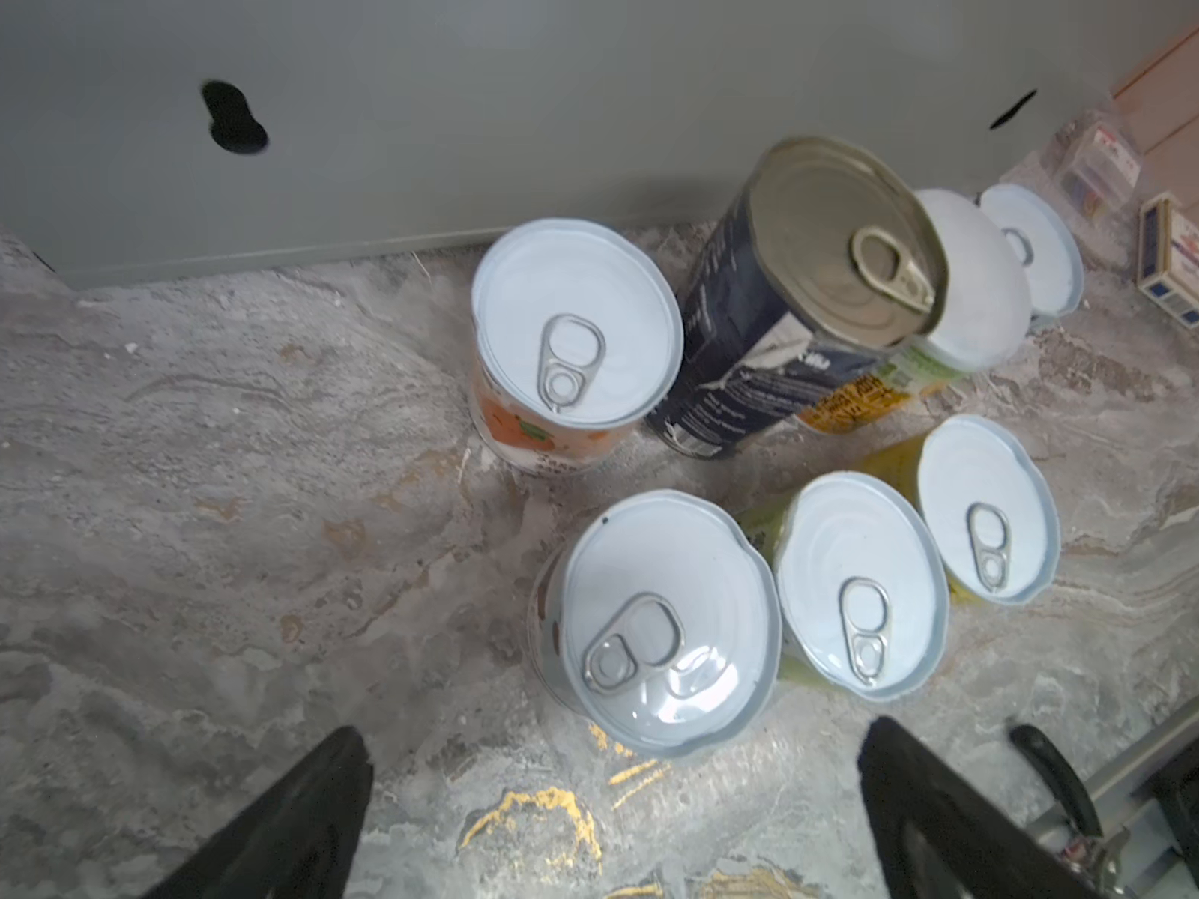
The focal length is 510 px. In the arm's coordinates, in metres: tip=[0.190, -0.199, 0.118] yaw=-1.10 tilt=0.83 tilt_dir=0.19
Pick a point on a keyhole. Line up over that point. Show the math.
Keyhole: at (240, 135)
Where the gripper would land: (525, 699)
Error right in the picture ≈ -0.103 m
Error up in the picture ≈ 0.158 m
Picture right, in the arm's axes = (cos(yaw), sin(yaw)) = (cos(-1.10), sin(-1.10)) = (0.454, -0.891)
Picture up, in the arm's axes = (-sin(yaw), cos(yaw)) = (0.891, 0.454)
Move = error right · picture right + error up · picture up = -0.103 · (0.454, -0.891) + 0.158 · (0.891, 0.454) = (0.094, 0.164) m
Goal = tip + move = (0.190, -0.199) + (0.094, 0.164) = (0.284, -0.035) m
Distance to move = √(0.094² + 0.164²) = 0.189 m
Lined up to begin with (within 0.02 m)? 0.189 ≥ 0.02, so no
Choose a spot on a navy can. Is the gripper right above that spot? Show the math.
Navy can: at (819, 276)
Where the gripper would land: (525, 699)
Error right in the picture ≈ 0.068 m
Error up in the picture ≈ 0.116 m
Picture right, in the arm's axes = (cos(yaw), sin(yaw)) = (cos(-1.10), sin(-1.10)) = (0.454, -0.891)
Picture up, in the arm's axes = (-sin(yaw), cos(yaw)) = (0.891, 0.454)
Move = error right · picture right + error up · picture up = 0.068 · (0.454, -0.891) + 0.116 · (0.891, 0.454) = (0.134, -0.008) m
Goal = tip + move = (0.190, -0.199) + (0.134, -0.008) = (0.324, -0.207) m
Distance to move = √(0.134² + (-0.008)²) = 0.134 m
Lined up (within 0.02 m)? 0.134 ≥ 0.02, so no
